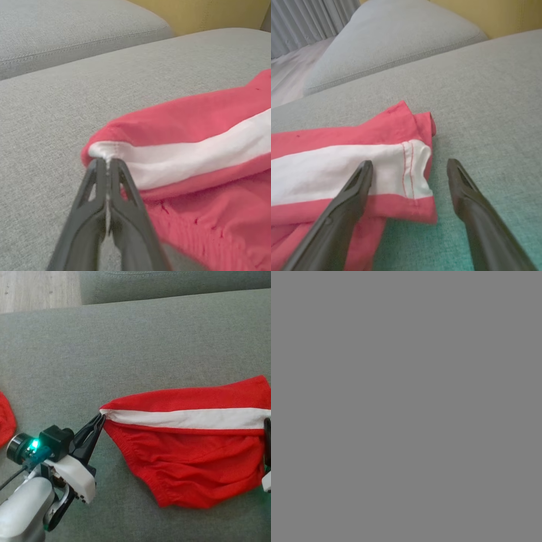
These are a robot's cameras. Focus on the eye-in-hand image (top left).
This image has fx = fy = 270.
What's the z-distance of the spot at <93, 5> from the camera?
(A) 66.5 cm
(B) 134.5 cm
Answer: A
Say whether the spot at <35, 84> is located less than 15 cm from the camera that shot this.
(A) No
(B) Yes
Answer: A
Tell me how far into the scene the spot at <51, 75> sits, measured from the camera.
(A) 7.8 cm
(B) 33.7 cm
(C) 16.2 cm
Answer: B
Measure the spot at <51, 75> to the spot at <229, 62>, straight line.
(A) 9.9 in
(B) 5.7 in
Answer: A
